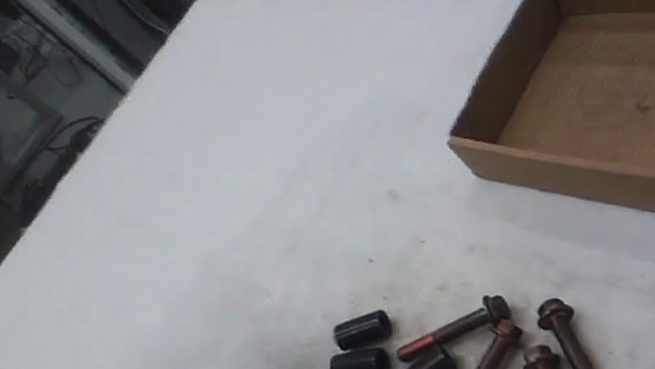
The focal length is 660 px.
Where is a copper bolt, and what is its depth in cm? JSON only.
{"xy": [496, 309], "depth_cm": 37.2}
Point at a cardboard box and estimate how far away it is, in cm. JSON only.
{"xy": [612, 93], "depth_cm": 42.1}
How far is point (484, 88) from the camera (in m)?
0.434
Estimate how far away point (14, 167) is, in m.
2.538
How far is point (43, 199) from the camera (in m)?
1.931
